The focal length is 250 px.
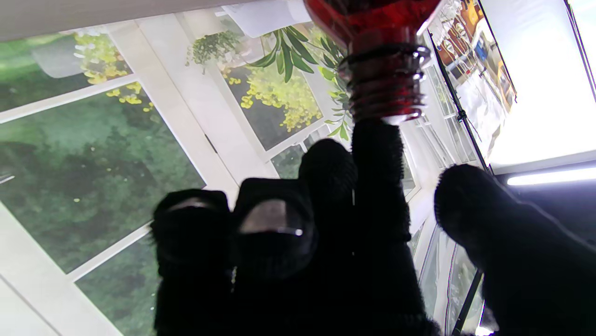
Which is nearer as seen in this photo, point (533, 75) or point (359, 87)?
point (359, 87)

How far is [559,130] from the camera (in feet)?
9.554

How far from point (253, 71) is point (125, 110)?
0.812 feet

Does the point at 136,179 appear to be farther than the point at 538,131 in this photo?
No

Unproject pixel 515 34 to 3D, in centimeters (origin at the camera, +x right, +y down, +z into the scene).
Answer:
(227.1, -141.9, 270.1)

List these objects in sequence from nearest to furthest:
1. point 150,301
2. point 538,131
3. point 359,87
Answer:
1. point 359,87
2. point 150,301
3. point 538,131

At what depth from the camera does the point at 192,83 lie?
1.469ft

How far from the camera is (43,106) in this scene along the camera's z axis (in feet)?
1.070

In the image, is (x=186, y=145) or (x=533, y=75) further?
(x=533, y=75)

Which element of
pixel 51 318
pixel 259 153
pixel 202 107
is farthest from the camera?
pixel 259 153

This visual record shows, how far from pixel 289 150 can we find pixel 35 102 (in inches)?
16.05

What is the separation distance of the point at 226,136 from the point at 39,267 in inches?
12.13

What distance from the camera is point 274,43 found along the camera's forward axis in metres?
0.571

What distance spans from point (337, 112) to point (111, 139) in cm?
50.1

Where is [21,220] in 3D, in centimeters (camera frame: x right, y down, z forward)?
(-34.2, 6.6, 30.1)

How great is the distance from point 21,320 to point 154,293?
0.140 metres

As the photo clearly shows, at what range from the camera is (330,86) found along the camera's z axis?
67.9 cm

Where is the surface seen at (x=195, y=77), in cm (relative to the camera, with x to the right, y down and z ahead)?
(-19.4, -15.8, 45.1)

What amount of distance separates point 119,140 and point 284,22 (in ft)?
1.437

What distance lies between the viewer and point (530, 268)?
0.070 m

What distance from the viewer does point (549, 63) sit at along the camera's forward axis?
2.715 m

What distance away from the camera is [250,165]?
508 mm

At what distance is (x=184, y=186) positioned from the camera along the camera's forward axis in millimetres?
424
